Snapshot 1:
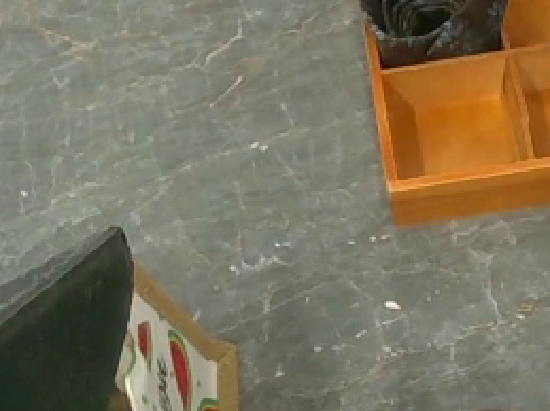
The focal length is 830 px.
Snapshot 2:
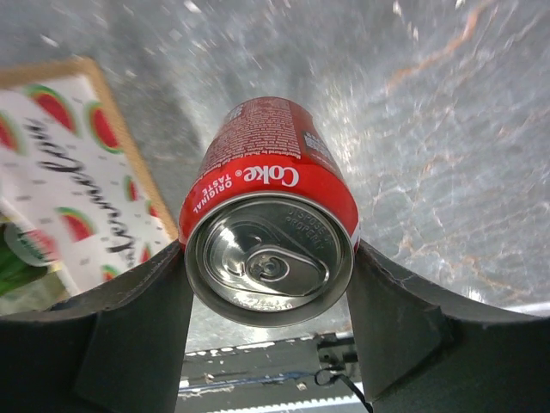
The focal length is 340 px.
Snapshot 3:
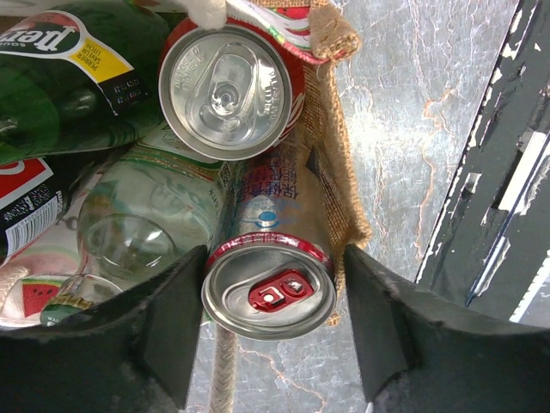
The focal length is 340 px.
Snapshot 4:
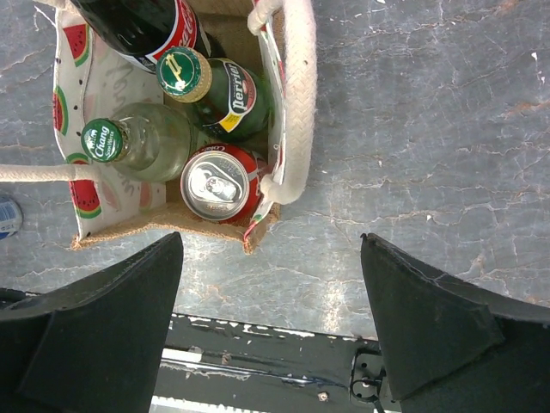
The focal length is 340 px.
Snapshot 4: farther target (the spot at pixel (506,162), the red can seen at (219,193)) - The spot at pixel (506,162)
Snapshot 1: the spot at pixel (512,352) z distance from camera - 465 mm
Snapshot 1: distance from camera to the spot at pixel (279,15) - 625 mm
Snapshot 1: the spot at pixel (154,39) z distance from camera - 637 mm
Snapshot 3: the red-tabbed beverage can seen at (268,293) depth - 126 mm
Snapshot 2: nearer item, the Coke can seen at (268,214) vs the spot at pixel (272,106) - The Coke can seen at (268,214)
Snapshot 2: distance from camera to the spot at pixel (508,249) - 343 mm
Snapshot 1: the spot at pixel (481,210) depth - 506 mm
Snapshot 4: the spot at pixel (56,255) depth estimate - 405 mm
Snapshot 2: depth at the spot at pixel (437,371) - 62 mm
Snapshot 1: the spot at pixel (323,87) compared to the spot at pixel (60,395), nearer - The spot at pixel (60,395)
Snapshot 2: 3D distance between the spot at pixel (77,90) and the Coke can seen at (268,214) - 253 mm
